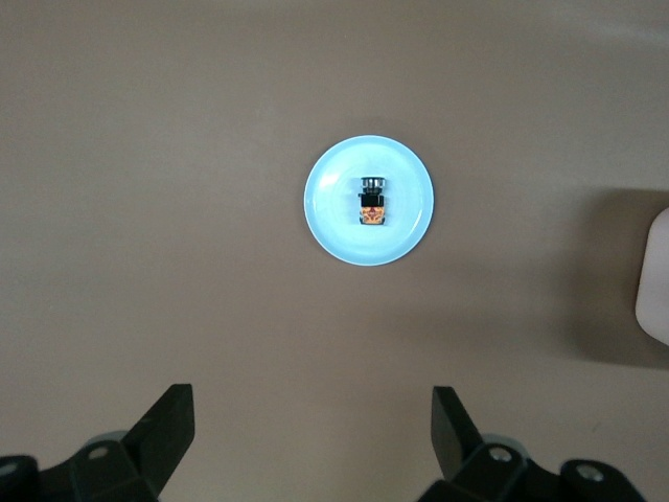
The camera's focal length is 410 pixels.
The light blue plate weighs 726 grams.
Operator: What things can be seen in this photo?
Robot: Blue plate, small black and orange object, part of a white object, gripper fingers
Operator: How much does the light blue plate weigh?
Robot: The light blue plate weighs 726 grams.
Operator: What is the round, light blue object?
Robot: A plate
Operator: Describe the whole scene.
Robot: A light blue round plate sits on a plain brownish-grey surface with a small black and orange object in its middle. Two black gripper fingers reach in from the bottom corners. Part of a white object with rounded corners shows at the right edge, with a shadow beside it.
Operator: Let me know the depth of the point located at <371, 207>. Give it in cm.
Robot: 56.9
